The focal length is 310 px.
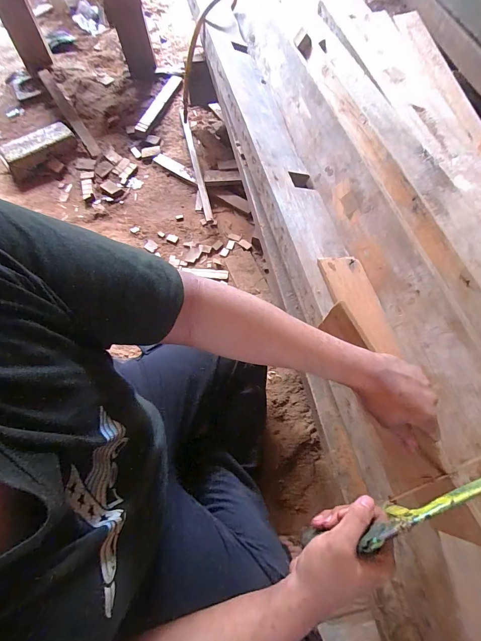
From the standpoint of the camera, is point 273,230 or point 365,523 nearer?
point 365,523

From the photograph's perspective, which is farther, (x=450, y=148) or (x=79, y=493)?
(x=450, y=148)

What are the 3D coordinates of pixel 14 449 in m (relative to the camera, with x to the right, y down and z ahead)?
(-0.141, 0.080, 0.194)

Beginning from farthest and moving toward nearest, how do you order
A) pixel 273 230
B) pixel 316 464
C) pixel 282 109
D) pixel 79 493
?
pixel 282 109, pixel 316 464, pixel 273 230, pixel 79 493

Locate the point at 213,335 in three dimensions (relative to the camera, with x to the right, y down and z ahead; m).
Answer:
(-0.032, 0.018, 0.375)

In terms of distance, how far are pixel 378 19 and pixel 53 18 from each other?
70.37 inches

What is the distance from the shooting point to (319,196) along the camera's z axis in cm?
77.2

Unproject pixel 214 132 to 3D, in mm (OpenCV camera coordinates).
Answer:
(-111, -788, 1308)

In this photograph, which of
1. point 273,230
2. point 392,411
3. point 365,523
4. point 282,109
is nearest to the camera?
point 365,523

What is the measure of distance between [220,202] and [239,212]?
0.294ft

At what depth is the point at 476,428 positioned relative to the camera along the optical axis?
0.504 m

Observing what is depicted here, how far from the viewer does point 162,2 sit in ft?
6.088

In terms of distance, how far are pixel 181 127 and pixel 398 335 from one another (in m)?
1.279

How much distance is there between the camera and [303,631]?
28.1 cm

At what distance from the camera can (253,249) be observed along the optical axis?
41.79 inches

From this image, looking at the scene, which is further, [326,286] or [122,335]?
[326,286]

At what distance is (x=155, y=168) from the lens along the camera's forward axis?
1257mm

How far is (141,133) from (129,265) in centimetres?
129.2

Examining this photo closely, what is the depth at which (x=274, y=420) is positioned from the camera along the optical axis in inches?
33.18

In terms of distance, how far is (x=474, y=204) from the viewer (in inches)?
29.21

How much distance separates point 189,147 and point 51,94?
2.436 feet

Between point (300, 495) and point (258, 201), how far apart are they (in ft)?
2.411

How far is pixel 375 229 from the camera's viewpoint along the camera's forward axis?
0.673 metres
